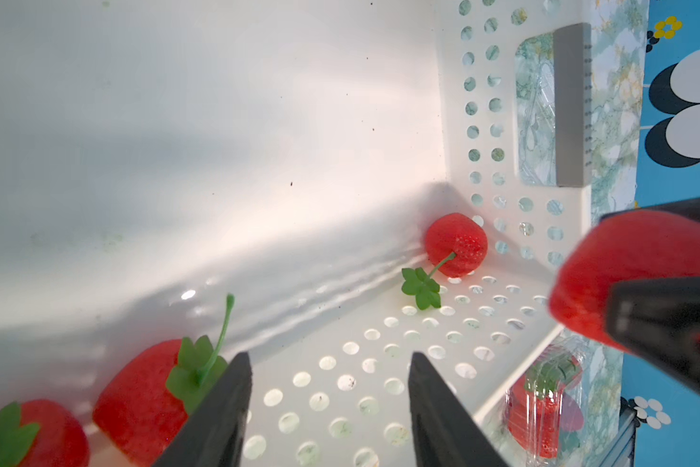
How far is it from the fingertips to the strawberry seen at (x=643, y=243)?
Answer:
I estimate 99mm.
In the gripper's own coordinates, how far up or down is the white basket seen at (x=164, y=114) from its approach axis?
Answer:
Shift 55mm up.
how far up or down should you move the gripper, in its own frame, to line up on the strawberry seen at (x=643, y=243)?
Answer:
Move 33mm up.
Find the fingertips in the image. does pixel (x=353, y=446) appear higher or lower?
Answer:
Pixel (x=353, y=446) is lower in the image.
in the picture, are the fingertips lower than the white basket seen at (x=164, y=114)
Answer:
Yes.
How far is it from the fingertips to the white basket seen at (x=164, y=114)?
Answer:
I estimate 109mm.
